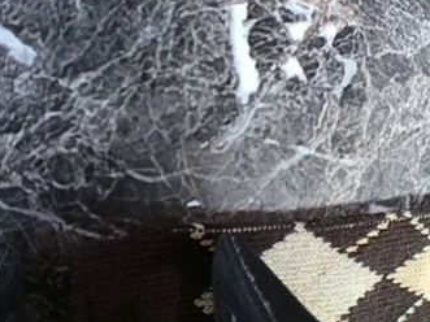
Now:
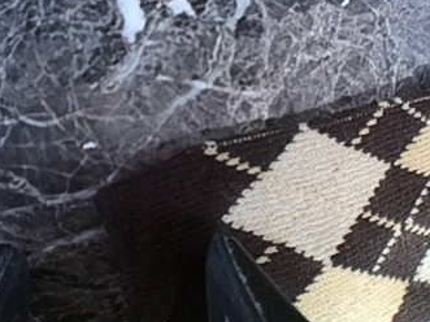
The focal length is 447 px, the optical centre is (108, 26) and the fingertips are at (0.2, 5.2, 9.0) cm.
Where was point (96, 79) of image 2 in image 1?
[207, 139]
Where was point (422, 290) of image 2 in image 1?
out of view
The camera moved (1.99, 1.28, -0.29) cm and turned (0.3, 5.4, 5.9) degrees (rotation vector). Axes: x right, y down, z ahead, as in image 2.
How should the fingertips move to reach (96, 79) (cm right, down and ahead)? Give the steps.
Match in image 1: (207, 139)
Lens distortion: small
Corrected for the turn = (207, 139) rotated by (-0.3, -5.4, -5.9) degrees = (175, 131)
Disparity in x = 175 - 96 = 79 px
Pixels from centre = 175 - 108 = 67 px
Depth = (focal length × move right - pixels from centre × move ahead) / disparity = (447 × 1.99 - 67 × (-0.29)) / 79 = (889.53 - (-19.43)) / 79 = 908.96 / 79 = 11.5 cm
Right of the camera = (x - centre x) × depth / focal length = (96 - 108) × 11.5 / 447 = -0.3 cm
Down from the camera = (y - centre y) × depth / focal length = (79 - 26) × 11.5 / 447 = 1.4 cm
From the fingertips = (right, down, depth) - fingertips = (-0.3, 1.4, 11.5) - (0.2, 5.2, 9.0) = (-0.5, -3.8, 2.5) cm
Would the fingertips close on that exact spot? no
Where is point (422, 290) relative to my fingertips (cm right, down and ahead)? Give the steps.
Match in image 1: out of view, so can't triangulate
Depth ≈ 9.4 cm
Right of the camera ≈ 9.4 cm
Down from the camera ≈ 7.9 cm
From the fingertips = (right, down, depth) - fingertips = (9.4, 7.9, 9.4) - (0.2, 5.2, 9.0) = (9.2, 2.7, 0.4) cm
Would the fingertips close on that exact spot? no
